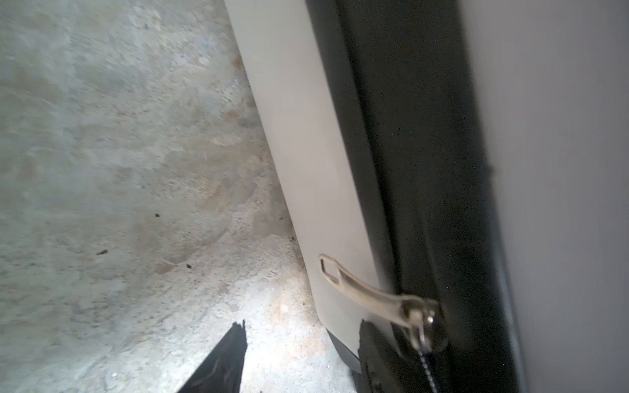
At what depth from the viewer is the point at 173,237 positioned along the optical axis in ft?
0.397

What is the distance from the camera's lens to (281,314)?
0.150m

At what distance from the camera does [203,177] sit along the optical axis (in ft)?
0.424

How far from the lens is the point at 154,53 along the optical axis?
0.391 feet

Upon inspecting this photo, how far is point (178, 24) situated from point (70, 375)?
0.574 feet

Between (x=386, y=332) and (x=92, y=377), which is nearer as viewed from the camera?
(x=386, y=332)

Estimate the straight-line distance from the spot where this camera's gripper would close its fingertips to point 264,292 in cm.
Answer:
5.7

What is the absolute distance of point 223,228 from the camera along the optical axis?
133 millimetres

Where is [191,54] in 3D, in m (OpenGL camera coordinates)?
(-0.065, 0.084, -0.128)

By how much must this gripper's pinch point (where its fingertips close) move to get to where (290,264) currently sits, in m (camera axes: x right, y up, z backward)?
(-0.009, 0.014, -0.060)

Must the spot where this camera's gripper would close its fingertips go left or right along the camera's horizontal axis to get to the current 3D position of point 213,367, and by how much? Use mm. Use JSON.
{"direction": "left", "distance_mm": 27}

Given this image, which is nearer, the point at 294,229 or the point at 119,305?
the point at 119,305

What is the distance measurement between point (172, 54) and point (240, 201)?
8.5 centimetres

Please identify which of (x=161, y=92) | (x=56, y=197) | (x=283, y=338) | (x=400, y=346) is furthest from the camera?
(x=283, y=338)

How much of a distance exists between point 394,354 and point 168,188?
0.128m

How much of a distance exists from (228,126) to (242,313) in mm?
109

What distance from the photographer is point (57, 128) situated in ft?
0.329

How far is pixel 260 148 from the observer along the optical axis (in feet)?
0.479

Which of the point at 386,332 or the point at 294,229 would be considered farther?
the point at 294,229

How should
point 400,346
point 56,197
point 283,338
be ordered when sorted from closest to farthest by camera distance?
point 400,346 < point 56,197 < point 283,338

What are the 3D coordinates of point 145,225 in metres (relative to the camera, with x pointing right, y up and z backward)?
(-0.083, -0.008, -0.115)

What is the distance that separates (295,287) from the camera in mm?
156

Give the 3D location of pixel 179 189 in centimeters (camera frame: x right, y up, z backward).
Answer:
(-7.0, 1.0, -12.3)

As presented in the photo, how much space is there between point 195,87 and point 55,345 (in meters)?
0.136

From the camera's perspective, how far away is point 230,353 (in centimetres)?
7.4

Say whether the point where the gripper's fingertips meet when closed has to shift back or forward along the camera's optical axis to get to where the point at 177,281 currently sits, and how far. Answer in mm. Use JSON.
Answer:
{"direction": "forward", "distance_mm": 27}

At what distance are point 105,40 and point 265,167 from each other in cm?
9.8
